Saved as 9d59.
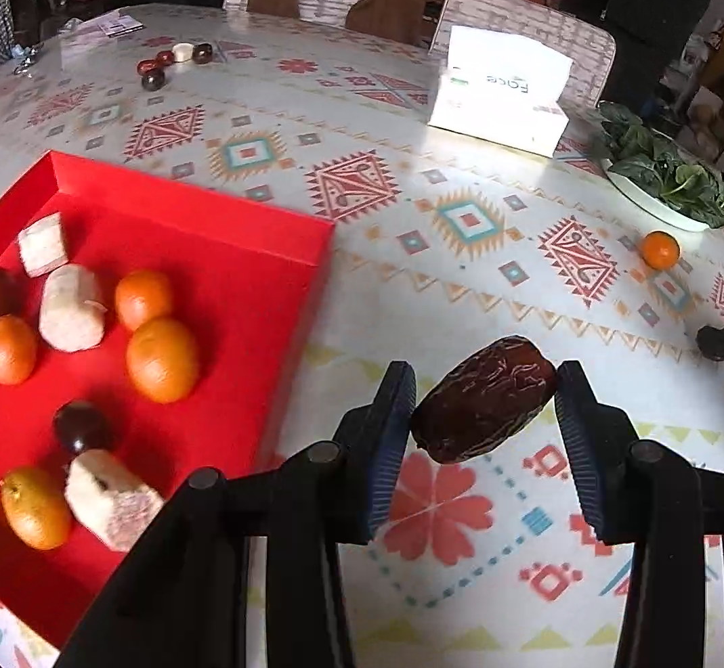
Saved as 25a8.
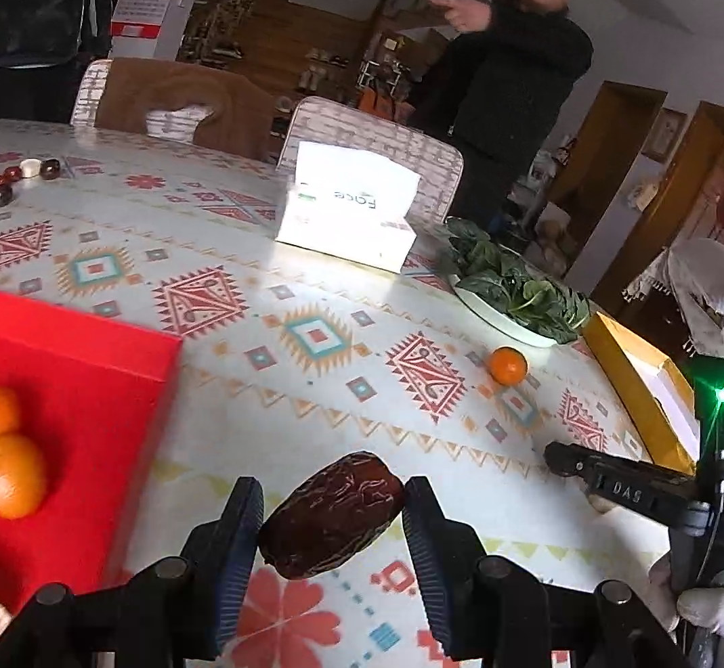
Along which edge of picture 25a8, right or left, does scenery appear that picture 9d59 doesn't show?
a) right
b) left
a)
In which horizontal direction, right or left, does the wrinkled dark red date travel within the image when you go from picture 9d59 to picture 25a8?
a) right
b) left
b)
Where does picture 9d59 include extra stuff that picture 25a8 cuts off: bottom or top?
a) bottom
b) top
a)
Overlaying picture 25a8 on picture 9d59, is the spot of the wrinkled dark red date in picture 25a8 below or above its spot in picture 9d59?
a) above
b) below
b)
